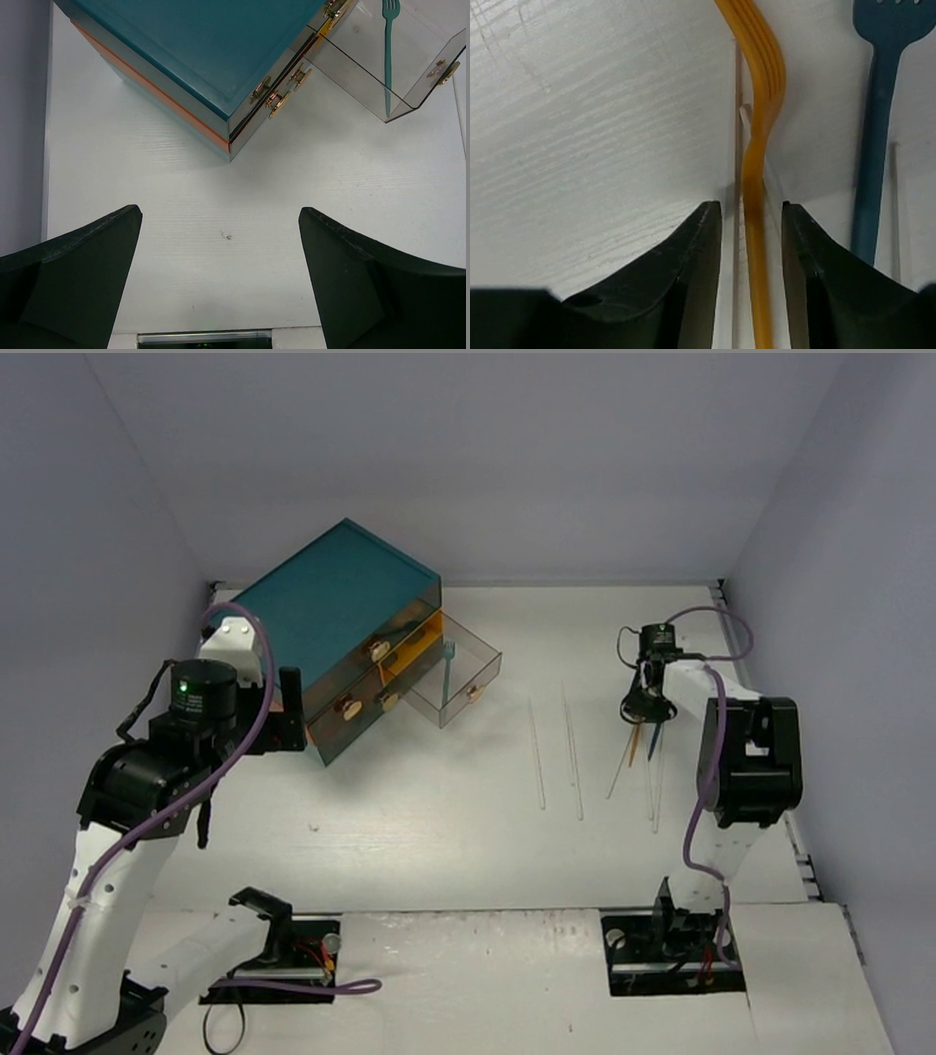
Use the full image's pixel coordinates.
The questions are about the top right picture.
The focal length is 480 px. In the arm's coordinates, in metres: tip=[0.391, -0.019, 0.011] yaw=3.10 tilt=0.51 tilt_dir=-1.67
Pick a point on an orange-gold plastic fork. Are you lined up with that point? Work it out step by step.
Orange-gold plastic fork: at (756, 100)
Going straight down, the gripper lands at: (749, 206)
Error right in the picture: about 0.003 m
Error up in the picture: about 0.035 m
Picture right, in the arm's axes = (cos(yaw), sin(yaw)) = (cos(3.10), sin(3.10)) = (-0.999, 0.042)
Picture up, in the arm's axes = (-sin(yaw), cos(yaw)) = (-0.042, -0.999)
Move = error right * picture right + error up * picture up = 0.003 * (-0.999, 0.042) + 0.035 * (-0.042, -0.999) = (-0.004, -0.035) m
Goal = tip + move = (0.391, -0.019) + (-0.004, -0.035) = (0.387, -0.054) m
Distance to move = sqrt((-0.004)^2 + (-0.035)^2) = 0.035 m
Lined up (within 0.02 m)? 0.035 >= 0.02, so no
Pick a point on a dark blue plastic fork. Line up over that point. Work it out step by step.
Dark blue plastic fork: at (896, 4)
Going straight down, the gripper lands at: (749, 206)
Error right in the picture: about 0.042 m
Error up in the picture: about 0.062 m
Picture right, in the arm's axes = (cos(yaw), sin(yaw)) = (cos(3.10), sin(3.10)) = (-0.999, 0.042)
Picture up, in the arm's axes = (-sin(yaw), cos(yaw)) = (-0.042, -0.999)
Move = error right * picture right + error up * picture up = 0.042 * (-0.999, 0.042) + 0.062 * (-0.042, -0.999) = (-0.045, -0.060) m
Goal = tip + move = (0.391, -0.019) + (-0.045, -0.060) = (0.346, -0.079) m
Distance to move = sqrt((-0.045)^2 + (-0.060)^2) = 0.075 m
Already lined up (within 0.02 m)? 0.075 >= 0.02, so no
